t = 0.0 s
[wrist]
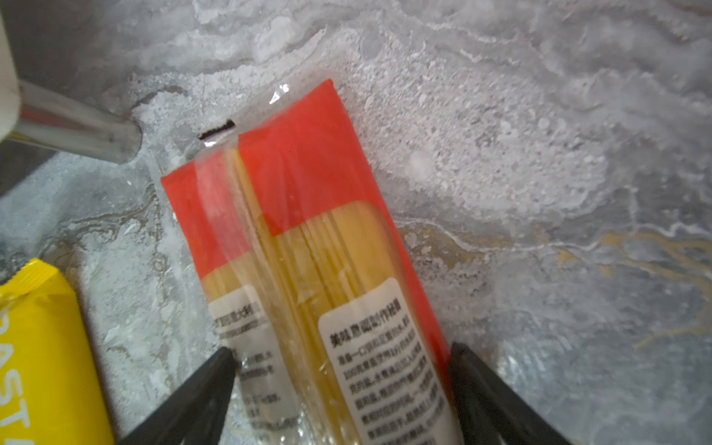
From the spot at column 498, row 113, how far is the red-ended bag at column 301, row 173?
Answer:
82 mm
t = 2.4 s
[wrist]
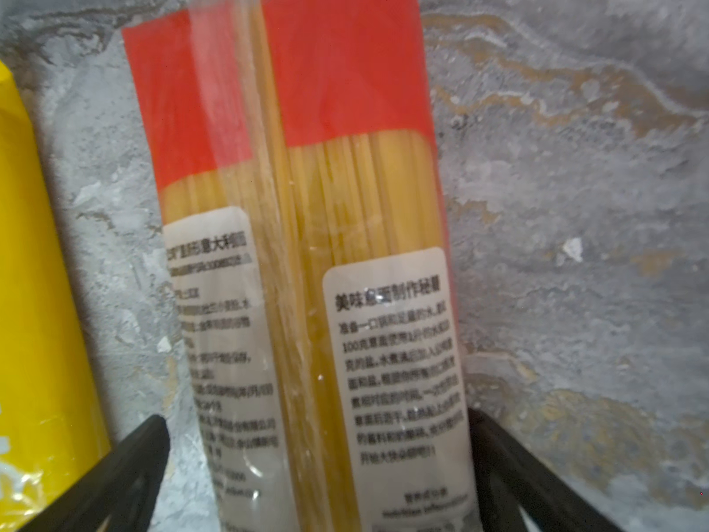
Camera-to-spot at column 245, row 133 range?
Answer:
71 mm
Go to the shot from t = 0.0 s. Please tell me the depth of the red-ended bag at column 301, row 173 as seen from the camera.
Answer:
86 mm
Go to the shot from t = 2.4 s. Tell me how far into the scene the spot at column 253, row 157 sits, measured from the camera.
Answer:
71 mm
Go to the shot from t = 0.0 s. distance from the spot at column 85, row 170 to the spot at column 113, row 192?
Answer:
27 mm
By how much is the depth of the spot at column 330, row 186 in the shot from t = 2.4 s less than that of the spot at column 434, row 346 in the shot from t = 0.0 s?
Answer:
25 mm
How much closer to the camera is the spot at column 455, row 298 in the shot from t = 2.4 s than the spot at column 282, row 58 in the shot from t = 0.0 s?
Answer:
20 mm
